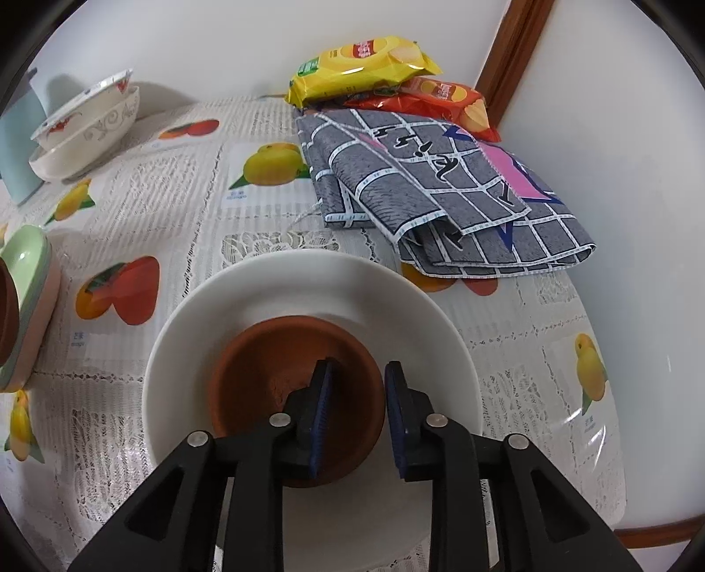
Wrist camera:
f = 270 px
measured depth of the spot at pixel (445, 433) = 6.9 cm
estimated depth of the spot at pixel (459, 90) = 26.7 cm
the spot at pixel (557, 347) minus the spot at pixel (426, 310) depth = 6.7 cm
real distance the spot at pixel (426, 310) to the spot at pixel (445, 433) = 5.1 cm
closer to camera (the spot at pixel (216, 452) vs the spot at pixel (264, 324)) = the spot at pixel (216, 452)
